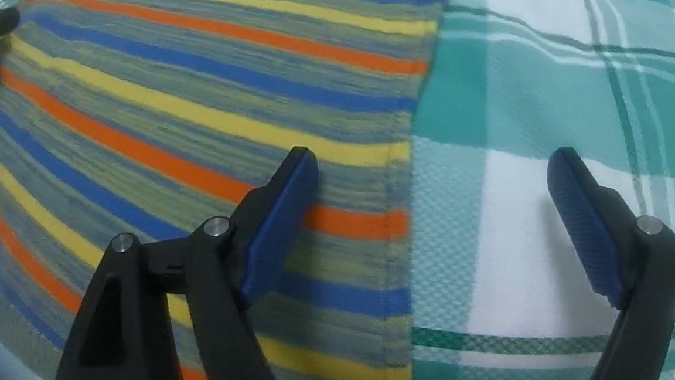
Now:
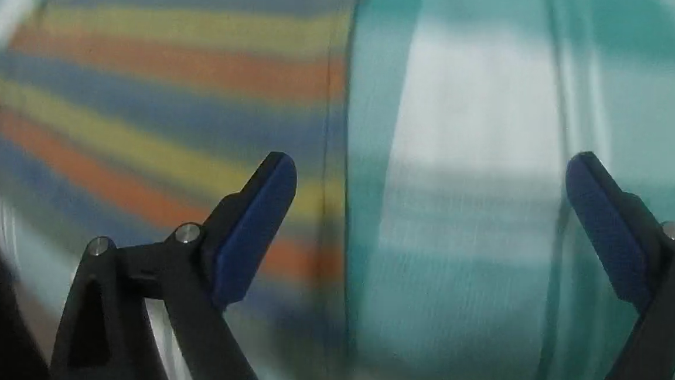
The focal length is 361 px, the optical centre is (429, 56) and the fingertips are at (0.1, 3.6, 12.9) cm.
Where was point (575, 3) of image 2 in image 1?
[642, 100]
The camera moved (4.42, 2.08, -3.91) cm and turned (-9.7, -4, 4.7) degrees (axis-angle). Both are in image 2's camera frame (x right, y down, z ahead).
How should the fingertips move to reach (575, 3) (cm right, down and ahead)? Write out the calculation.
Match in image 1: (642, 100)
Lens distortion: too large to triangulate
Depth by eye ≈ 20.9 cm
Right of the camera ≈ 9.0 cm
Down from the camera ≈ -3.3 cm
Offset = (right, down, depth) − fingertips = (9.0, -3.3, 20.9) − (0.1, 3.6, 12.9) = (8.9, -6.9, 8.0) cm
Between the fingers? no
